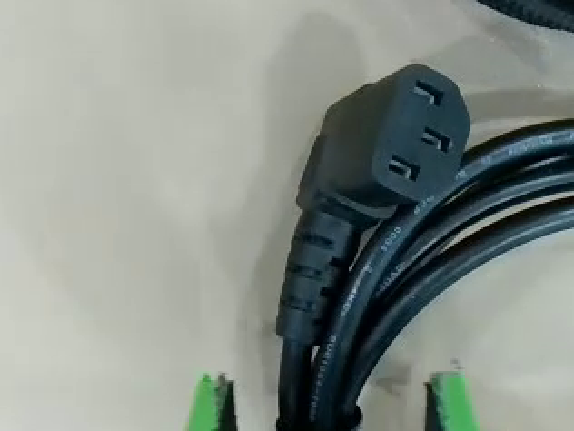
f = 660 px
**Question:** what depth is the moulded socket plug at pixel x=389, y=142 at
Measure in cm. A rough figure will do. Spell it out.
**Answer:** Ten centimetres.

**Question:** what depth is pixel x=137, y=153 at
Measure in cm. A rough figure will do. Spell it out.
**Answer:** Fifteen centimetres.

**Question:** what depth is pixel x=553, y=97 at
Measure in cm. A rough figure will do. Spell it out.
**Answer:** Fourteen centimetres.

